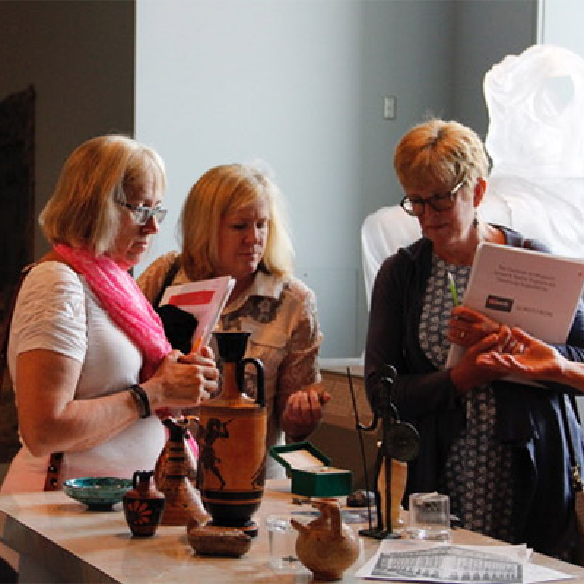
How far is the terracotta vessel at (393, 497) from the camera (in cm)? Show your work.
Opposite edges: (393, 458), (387, 530)
Real span ≈ 13.8 cm
Span in pixels = sqrt((393 - 387)^2 + (530 - 458)^2) = 72 px
Focal length ≈ 1120 px
Depth = focal length * real span / span in pixels = 1120 * 13.8 / 72 = 214.7 cm
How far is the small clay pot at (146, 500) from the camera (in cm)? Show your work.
Opposite edges: (143, 470), (143, 538)
Real span ≈ 12.6 cm
Span in pixels = 538 - 470 = 68 px
Depth = focal length * real span / span in pixels = 1120 * 12.6 / 68 = 207.5 cm
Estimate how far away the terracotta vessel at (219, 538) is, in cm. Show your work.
Opposite edges: (186, 538), (252, 542)
Real span ≈ 11.5 cm
Span in pixels = sqrt((252 - 186)^2 + (542 - 538)^2) = 66 px
Depth = focal length * real span / span in pixels = 1120 * 11.5 / 66 = 195.2 cm
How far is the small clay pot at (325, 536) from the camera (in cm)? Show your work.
Opposite edges: (314, 504), (351, 567)
Real span ≈ 11.7 cm
Span in pixels = sqrt((351 - 314)^2 + (567 - 504)^2) = 73 px
Depth = focal length * real span / span in pixels = 1120 * 11.7 / 73 = 179.5 cm
